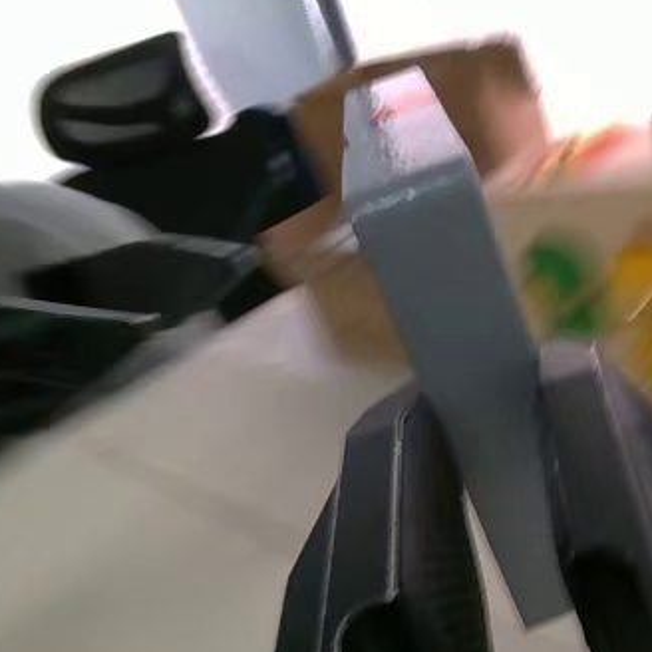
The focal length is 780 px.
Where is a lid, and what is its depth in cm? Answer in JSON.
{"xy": [440, 311], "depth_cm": 9.0}
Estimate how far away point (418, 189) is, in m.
0.085
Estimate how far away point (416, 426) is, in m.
0.090
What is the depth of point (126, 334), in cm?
17.6
